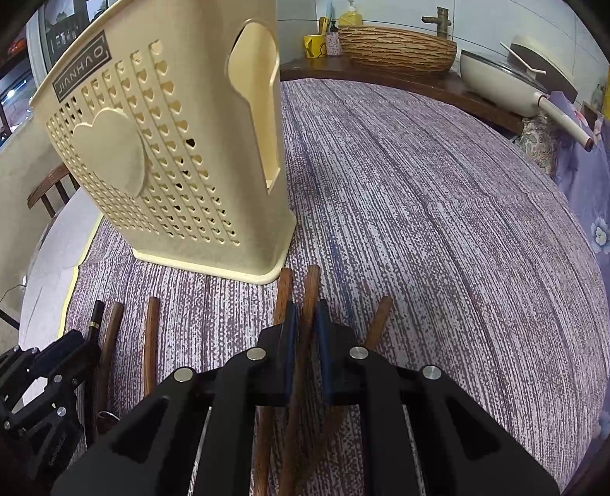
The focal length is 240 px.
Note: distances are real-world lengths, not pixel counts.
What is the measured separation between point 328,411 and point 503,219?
20.8 centimetres

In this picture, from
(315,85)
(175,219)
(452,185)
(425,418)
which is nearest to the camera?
(425,418)

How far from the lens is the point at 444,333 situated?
0.112 meters

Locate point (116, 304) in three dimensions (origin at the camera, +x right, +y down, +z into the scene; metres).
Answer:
(-0.141, 0.042, 0.133)

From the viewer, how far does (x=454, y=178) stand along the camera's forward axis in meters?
0.193

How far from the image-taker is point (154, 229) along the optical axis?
0.122m

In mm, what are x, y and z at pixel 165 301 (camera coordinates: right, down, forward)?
(-93, 36, 136)

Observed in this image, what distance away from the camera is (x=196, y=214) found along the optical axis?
0.330 ft

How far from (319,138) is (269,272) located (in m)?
0.177

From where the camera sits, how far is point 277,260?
143 mm

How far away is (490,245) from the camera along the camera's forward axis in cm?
14.4

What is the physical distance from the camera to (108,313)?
0.130 metres

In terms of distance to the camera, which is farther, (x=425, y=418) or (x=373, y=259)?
(x=373, y=259)

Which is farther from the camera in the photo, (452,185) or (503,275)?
(452,185)

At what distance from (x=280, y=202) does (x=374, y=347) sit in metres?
0.093

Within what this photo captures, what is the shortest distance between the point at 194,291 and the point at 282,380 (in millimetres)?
98

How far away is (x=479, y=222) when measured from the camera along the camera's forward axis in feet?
0.520

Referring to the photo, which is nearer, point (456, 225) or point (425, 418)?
point (425, 418)

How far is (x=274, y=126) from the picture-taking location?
10.2 cm

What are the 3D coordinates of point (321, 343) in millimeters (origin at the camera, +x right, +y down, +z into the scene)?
(6, 36, 85)

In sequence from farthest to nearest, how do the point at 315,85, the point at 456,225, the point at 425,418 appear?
the point at 315,85 → the point at 456,225 → the point at 425,418

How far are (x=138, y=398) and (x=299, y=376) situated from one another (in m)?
0.102

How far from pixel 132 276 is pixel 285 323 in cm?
13.6
